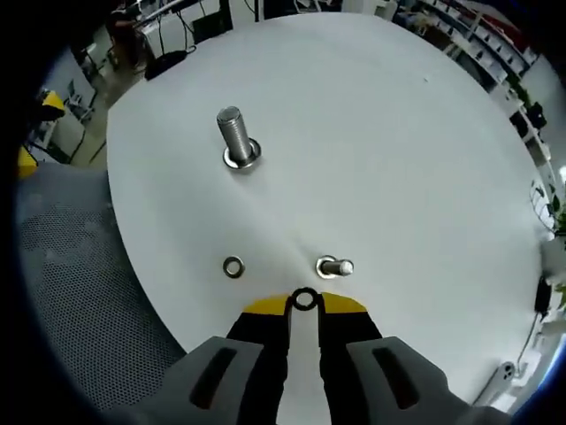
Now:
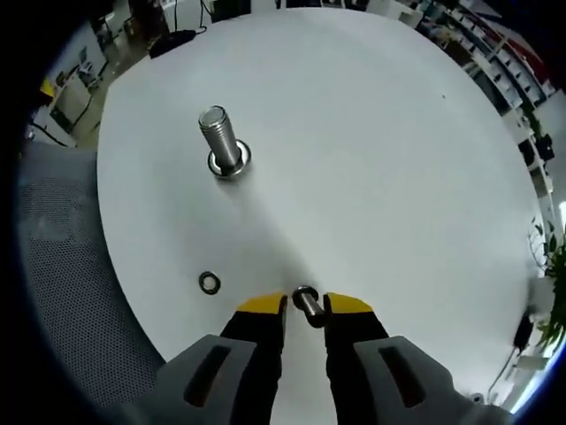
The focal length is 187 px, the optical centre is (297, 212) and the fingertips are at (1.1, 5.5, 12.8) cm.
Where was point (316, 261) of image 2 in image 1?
[329, 242]
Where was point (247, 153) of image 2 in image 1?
[257, 149]
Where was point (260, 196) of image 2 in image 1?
[272, 186]
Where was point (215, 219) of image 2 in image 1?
[233, 208]
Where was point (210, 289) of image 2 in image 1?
[235, 273]
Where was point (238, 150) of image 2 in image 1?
[249, 145]
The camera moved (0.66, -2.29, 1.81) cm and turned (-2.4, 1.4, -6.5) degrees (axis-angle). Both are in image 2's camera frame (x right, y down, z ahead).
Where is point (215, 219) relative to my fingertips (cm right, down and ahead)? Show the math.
Same point in image 1: (233, 208)
Lens distortion: small
With the camera's turn undone = (233, 208) rotated by (2.4, -1.4, 6.5) degrees = (229, 193)
Shift in y = 193 − 219 = -26 px
Pixels from centre = 193 − 212 = -19 px
Depth = (focal length × move down − pixels from centre × move ahead) / shift = (187 × (-2.29) − (-19) × 1.81) / (-26) = (-428.23 − (-34.39)) / (-26) = -393.84 / (-26) = 15.1 cm
Right of the camera ≈ -7.2 cm
Down from the camera ≈ 0.6 cm
Offset = (right, down, depth) − fingertips = (-7.2, 0.6, 15.1) − (1.1, 5.5, 12.8) = (-8.3, -4.9, 2.3) cm
Between the fingers? no
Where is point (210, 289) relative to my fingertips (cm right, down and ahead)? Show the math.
Same point in image 1: (235, 273)
Lens distortion: too large to triangulate
Depth ≈ 13.0 cm
Right of the camera ≈ -7.0 cm
Down from the camera ≈ 6.3 cm
Offset = (right, down, depth) − fingertips = (-7.0, 6.3, 13.0) − (1.1, 5.5, 12.8) = (-8.1, 0.8, 0.2) cm
Between the fingers? no
